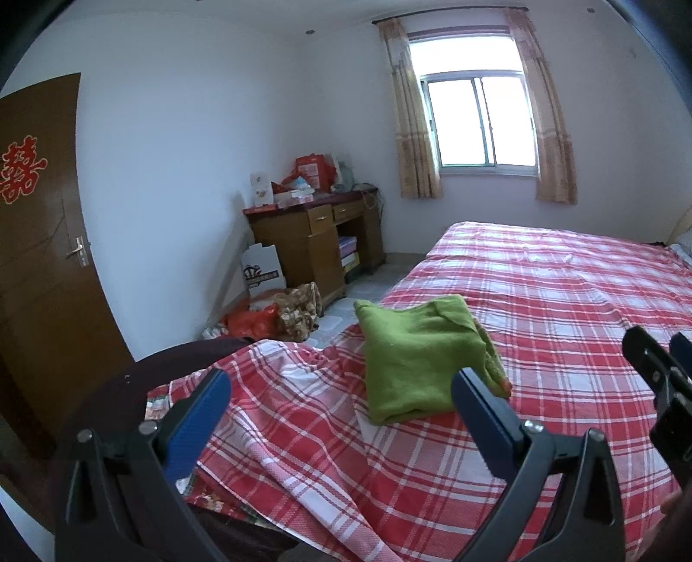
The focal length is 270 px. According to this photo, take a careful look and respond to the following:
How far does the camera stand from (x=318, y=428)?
0.980ft

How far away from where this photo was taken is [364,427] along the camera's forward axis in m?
0.30

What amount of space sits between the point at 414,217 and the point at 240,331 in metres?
1.83

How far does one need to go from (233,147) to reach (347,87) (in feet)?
4.69

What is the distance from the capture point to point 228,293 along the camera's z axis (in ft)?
5.92

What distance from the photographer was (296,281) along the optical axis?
1882 millimetres

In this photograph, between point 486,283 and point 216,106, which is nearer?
point 486,283

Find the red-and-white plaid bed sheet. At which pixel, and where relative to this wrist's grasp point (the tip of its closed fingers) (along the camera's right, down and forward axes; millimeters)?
(541, 303), offset (472, -14, 350)

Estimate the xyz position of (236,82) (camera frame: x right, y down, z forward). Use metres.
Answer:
(-0.822, -1.719, 1.512)

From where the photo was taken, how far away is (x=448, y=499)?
0.20 m

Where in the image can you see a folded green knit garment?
(422, 357)

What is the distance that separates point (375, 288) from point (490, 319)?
1660mm

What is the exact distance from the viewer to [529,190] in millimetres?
1700

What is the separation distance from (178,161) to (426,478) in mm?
1905

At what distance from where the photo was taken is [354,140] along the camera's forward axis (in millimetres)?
2339

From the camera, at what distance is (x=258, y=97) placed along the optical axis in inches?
68.11

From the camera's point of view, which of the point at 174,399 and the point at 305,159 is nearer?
the point at 174,399

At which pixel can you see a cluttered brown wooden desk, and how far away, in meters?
[320, 242], 1.777 meters

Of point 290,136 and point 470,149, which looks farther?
point 290,136

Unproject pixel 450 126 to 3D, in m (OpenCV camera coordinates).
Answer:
(1.030, -1.539, 1.893)
